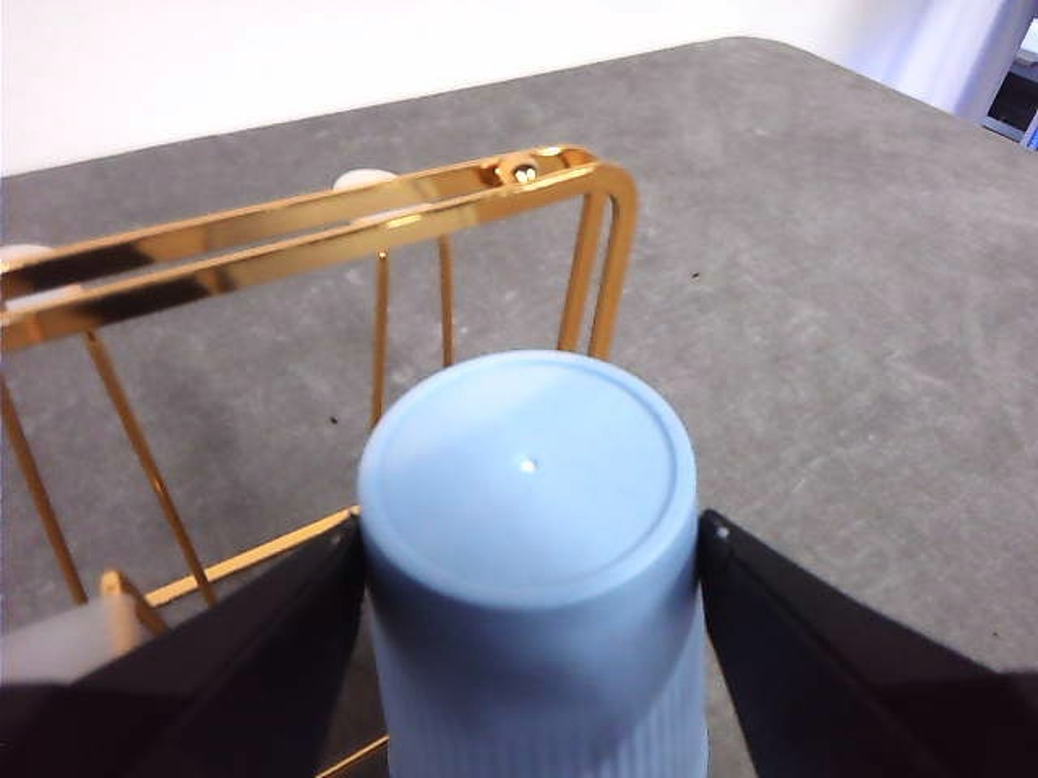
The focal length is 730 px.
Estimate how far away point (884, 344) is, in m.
0.41
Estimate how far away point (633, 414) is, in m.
0.12
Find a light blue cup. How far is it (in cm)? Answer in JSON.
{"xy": [527, 478], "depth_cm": 11.4}
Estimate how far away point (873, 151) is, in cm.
58.5
